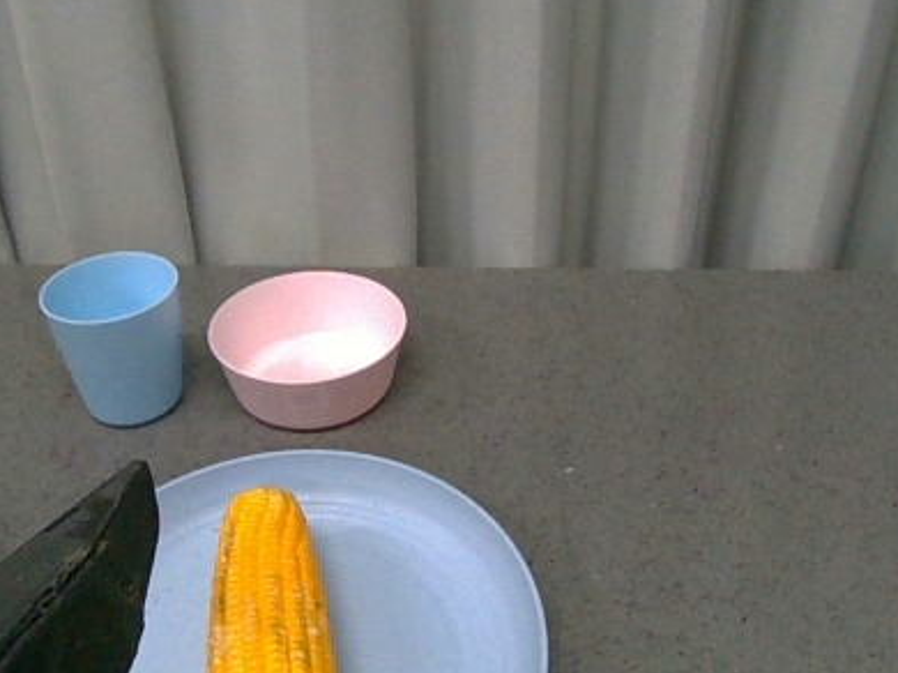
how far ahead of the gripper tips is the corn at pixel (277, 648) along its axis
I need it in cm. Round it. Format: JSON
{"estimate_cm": 16}
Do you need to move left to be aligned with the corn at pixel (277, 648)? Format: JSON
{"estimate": true}
